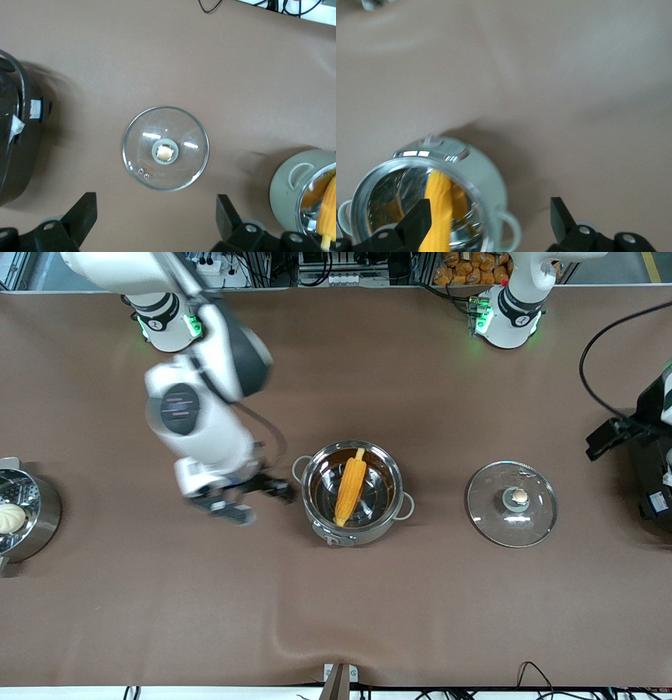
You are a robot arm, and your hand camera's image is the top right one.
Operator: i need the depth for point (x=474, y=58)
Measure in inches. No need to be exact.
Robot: Point (x=474, y=58) sits about 15 inches away.
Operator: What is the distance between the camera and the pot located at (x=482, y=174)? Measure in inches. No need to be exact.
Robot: About 13 inches.
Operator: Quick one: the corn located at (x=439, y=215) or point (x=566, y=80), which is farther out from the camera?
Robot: It would be point (x=566, y=80).
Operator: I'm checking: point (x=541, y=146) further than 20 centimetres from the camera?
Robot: Yes
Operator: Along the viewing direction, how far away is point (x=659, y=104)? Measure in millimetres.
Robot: 353 millimetres or so.
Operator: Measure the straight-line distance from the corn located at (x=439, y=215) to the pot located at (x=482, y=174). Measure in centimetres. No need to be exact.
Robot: Roughly 9 centimetres in a straight line.
